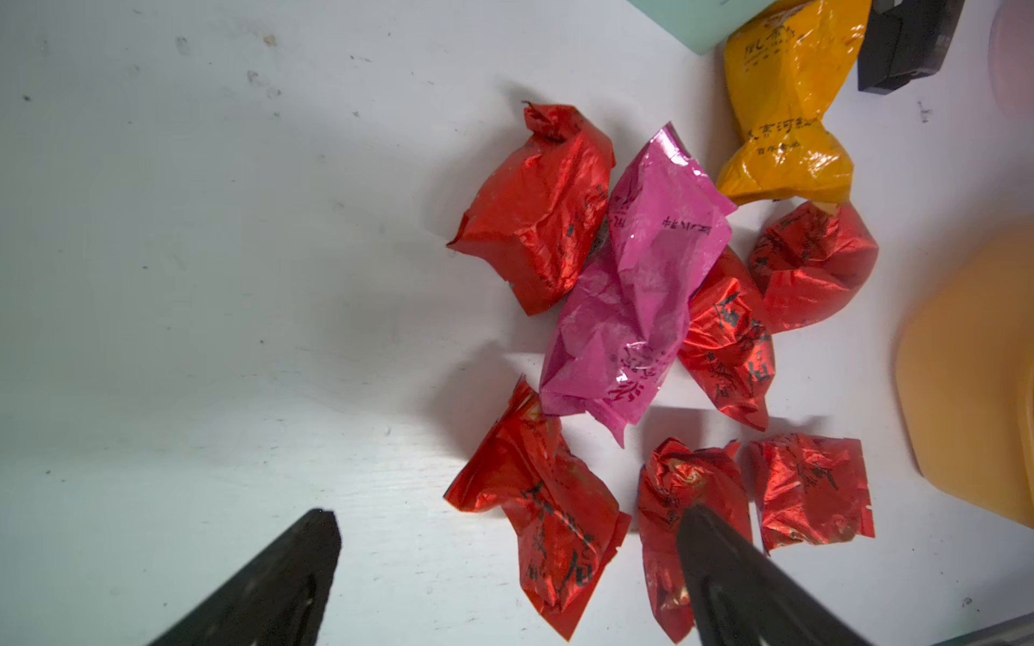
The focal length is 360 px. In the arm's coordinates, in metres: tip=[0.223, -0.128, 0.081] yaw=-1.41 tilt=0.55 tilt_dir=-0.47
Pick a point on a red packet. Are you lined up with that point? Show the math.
Red packet: pixel (522, 472)
Spot straight below the gripper: (474, 457)
Offset right in the picture ≈ 0.016 m
Offset up in the picture ≈ -0.004 m
Picture right, in the arm's axes = (cos(yaw), sin(yaw)) = (cos(-1.41), sin(-1.41)) = (0.160, -0.987)
Picture up, in the arm's axes = (-sin(yaw), cos(yaw)) = (0.987, 0.160)
Move = offset right · picture right + offset up · picture up = 0.016 · (0.160, -0.987) + (-0.004) · (0.987, 0.160) = (-0.001, -0.016) m
New position = tip + move = (0.223, -0.128) + (-0.001, -0.016) = (0.222, -0.144) m
Length of the move = √((-0.001)² + (-0.016)²) = 0.016 m
Lined up (within 0.02 m)? 0.016 < 0.02, so yes
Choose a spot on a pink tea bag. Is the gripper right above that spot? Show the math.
Pink tea bag: pixel (622, 326)
Spot straight below the gripper: (474, 457)
Offset right in the picture ≈ 0.059 m
Offset up in the picture ≈ 0.046 m
Picture right, in the arm's axes = (cos(yaw), sin(yaw)) = (cos(-1.41), sin(-1.41)) = (0.160, -0.987)
Picture up, in the arm's axes = (-sin(yaw), cos(yaw)) = (0.987, 0.160)
Move = offset right · picture right + offset up · picture up = 0.059 · (0.160, -0.987) + 0.046 · (0.987, 0.160) = (0.055, -0.051) m
New position = tip + move = (0.223, -0.128) + (0.055, -0.051) = (0.278, -0.179) m
Length of the move = √(0.055² + (-0.051)²) = 0.075 m
Lined up (within 0.02 m)? 0.075 ≥ 0.02, so no
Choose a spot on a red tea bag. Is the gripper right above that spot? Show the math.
Red tea bag: pixel (533, 218)
Spot straight below the gripper: (474, 457)
Offset right in the picture ≈ 0.023 m
Offset up in the picture ≈ 0.084 m
Picture right, in the arm's axes = (cos(yaw), sin(yaw)) = (cos(-1.41), sin(-1.41)) = (0.160, -0.987)
Picture up, in the arm's axes = (-sin(yaw), cos(yaw)) = (0.987, 0.160)
Move = offset right · picture right + offset up · picture up = 0.023 · (0.160, -0.987) + 0.084 · (0.987, 0.160) = (0.087, -0.009) m
New position = tip + move = (0.223, -0.128) + (0.087, -0.009) = (0.310, -0.137) m
Length of the move = √(0.087² + (-0.009)²) = 0.087 m
Lined up (within 0.02 m)? 0.087 ≥ 0.02, so no
